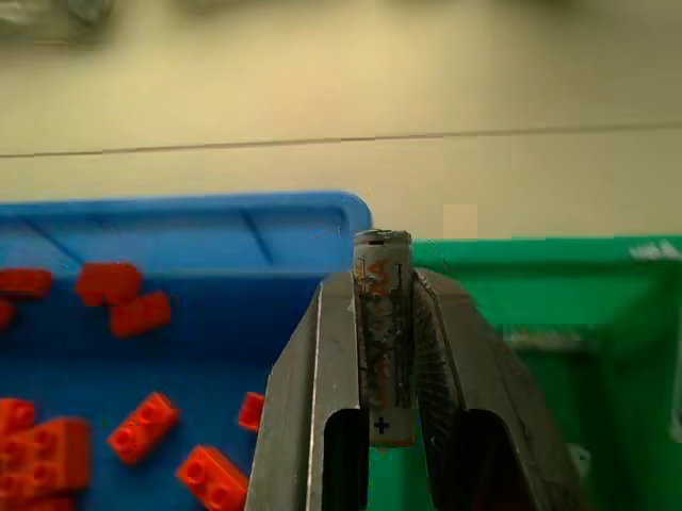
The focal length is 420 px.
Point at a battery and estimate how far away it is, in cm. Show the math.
Location: (382, 252)
Opposite edges: (382, 230), (388, 446)
Size in pixels = √((388 - 382)² + (446 - 230)²) = 216 px
True size ≈ 4.6 cm
Distance from the camera = focal length × true size / size in pixels = 420 × 4.6 / 216 = 8.9 cm
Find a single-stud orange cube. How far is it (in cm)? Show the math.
Location: (141, 431)
Opposite edges: (131, 415), (158, 442)
Size in pixels = √((158 - 131)² + (442 - 415)²) = 38 px
True size ≈ 1.9 cm
Distance from the camera = focal length × true size / size in pixels = 420 × 1.9 / 38 = 21.0 cm
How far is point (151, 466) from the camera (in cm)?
20.3
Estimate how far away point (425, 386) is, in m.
0.08
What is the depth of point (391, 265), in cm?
8.9
